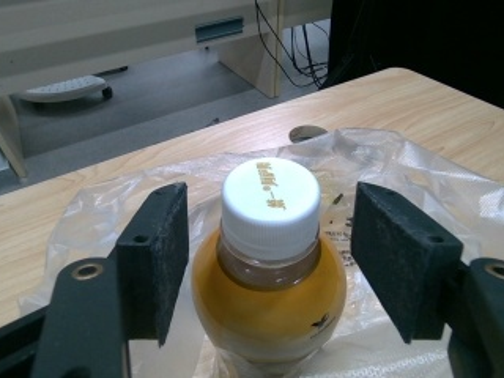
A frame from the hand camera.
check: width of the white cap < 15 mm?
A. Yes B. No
B. No
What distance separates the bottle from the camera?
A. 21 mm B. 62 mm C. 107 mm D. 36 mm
C. 107 mm
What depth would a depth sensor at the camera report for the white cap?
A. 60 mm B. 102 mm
B. 102 mm
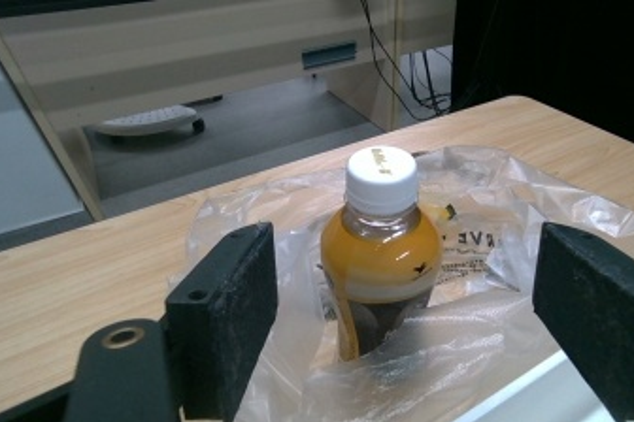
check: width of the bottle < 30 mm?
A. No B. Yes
A. No
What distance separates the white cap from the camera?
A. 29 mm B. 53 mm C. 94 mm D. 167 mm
D. 167 mm
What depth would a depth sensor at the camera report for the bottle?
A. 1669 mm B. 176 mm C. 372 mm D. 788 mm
B. 176 mm
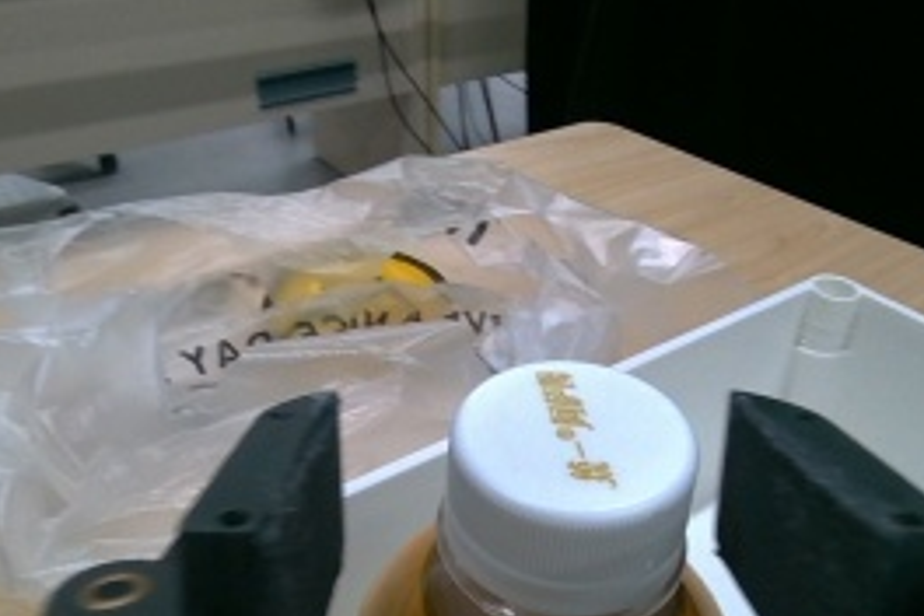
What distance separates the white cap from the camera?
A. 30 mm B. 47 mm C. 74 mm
C. 74 mm
